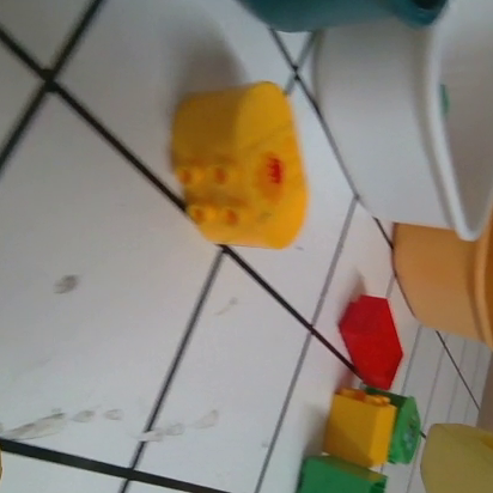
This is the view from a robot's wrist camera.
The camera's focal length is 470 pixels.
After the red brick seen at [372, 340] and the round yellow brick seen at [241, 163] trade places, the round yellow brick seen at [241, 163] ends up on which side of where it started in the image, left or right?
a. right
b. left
a
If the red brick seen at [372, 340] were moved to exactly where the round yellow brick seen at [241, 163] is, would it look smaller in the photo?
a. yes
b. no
b
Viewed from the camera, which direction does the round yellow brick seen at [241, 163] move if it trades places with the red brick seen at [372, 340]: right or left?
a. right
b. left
a
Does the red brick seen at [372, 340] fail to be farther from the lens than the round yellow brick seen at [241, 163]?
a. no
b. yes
a
